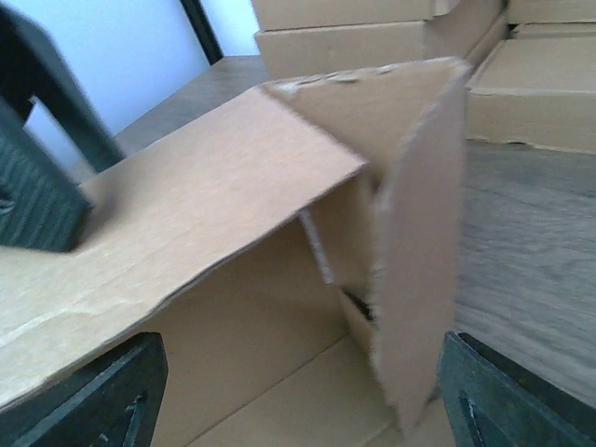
what depth is the doubled cardboard at (531, 30) at
(Unit: millimeters)
about 359 millimeters
Please give the three-axis offset from the jaws to the box at (545, 111). (Unit: millimeters)
right by 198 millimeters, up by 30 millimeters, forward by 235 millimeters
How big is the sideways gap from the hand to the doubled cardboard at (531, 30), and which way in millimeters?
right by 229 millimeters
In the wrist camera, up or down from the end effector centerline, how far is the doubled cardboard at (531, 30) in millimeters?
up by 94 millimeters
